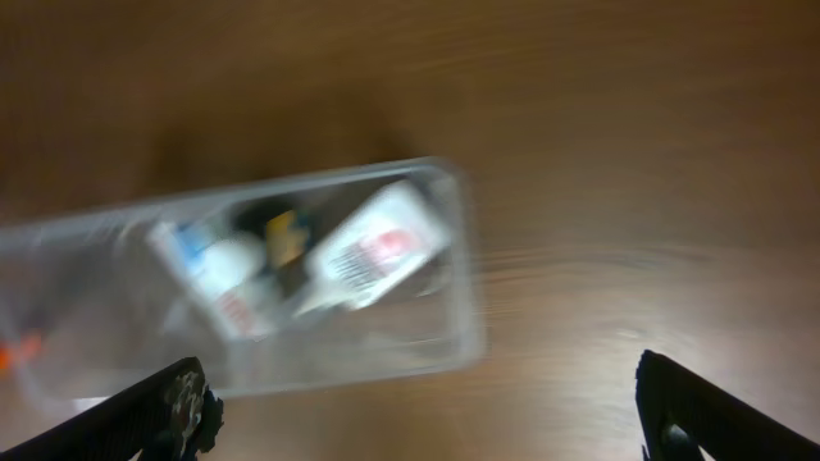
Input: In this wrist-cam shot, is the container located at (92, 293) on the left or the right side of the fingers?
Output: left
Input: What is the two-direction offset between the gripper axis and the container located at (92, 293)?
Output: left by 11.5 inches and down by 5.6 inches
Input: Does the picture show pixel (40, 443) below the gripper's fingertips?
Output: yes
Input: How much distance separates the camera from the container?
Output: about 15.1 inches
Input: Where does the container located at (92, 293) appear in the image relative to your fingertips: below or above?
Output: above
